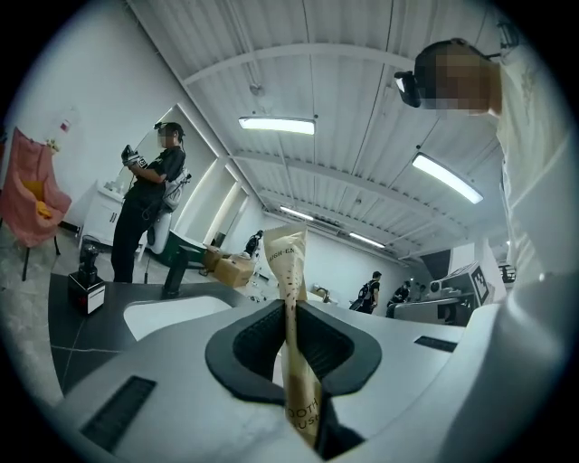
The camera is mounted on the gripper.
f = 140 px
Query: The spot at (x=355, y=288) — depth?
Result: approximately 174.4 inches
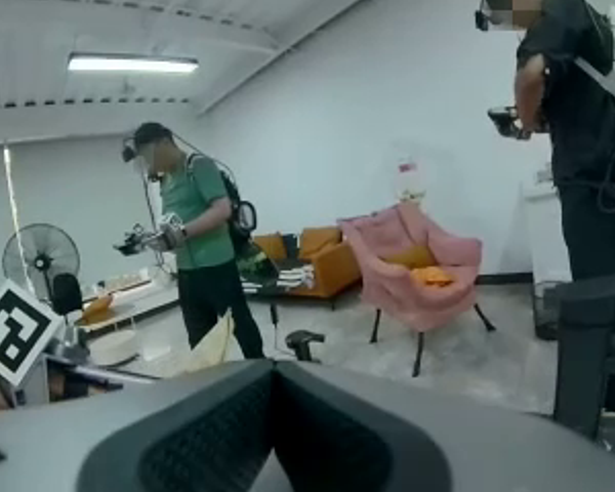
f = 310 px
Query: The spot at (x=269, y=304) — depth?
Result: approximately 132.6 inches
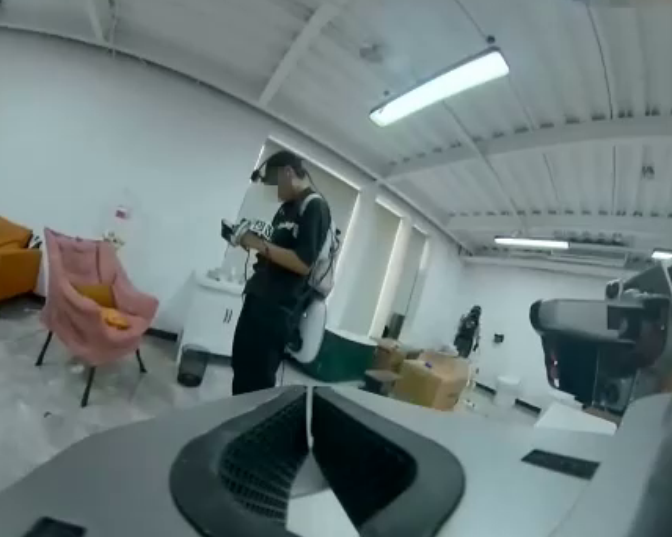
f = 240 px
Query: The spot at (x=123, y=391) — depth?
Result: approximately 43.0 inches
